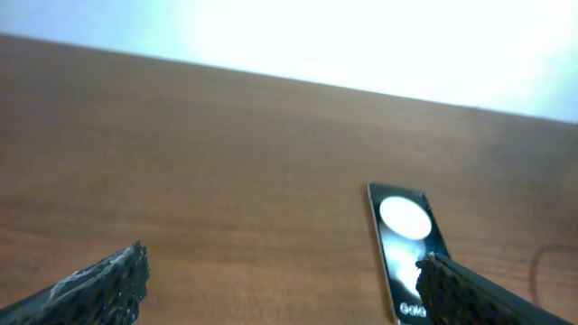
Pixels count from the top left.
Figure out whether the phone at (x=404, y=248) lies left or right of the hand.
right
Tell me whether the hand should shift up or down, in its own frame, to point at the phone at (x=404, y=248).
down
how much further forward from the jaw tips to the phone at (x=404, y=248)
149 mm
